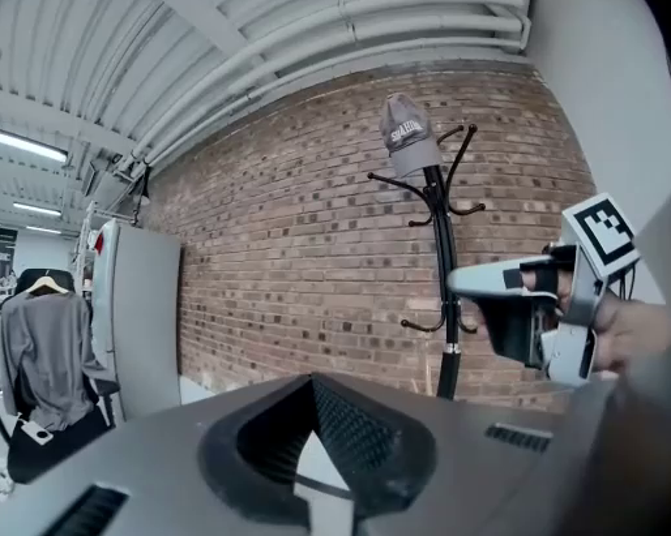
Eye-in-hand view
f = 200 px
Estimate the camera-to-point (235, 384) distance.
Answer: ~41.3 in
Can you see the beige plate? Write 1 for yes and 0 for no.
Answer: 0
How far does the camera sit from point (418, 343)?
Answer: ~31.3 in
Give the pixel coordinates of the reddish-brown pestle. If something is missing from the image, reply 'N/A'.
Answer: N/A
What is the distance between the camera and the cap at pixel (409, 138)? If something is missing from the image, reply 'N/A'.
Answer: ~17.5 in
